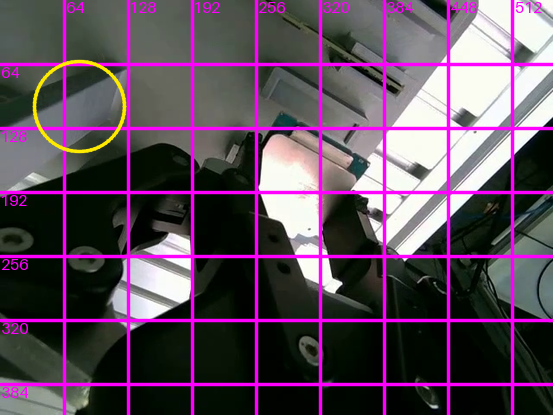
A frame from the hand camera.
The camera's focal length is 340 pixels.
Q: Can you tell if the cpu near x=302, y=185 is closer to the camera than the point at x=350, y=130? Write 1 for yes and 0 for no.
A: 1
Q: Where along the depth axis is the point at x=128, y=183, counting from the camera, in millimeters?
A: 87 mm
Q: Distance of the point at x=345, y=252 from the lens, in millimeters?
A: 135 mm
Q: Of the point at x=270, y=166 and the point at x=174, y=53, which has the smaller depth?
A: the point at x=270, y=166
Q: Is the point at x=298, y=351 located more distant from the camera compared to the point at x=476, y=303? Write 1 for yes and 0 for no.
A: 0
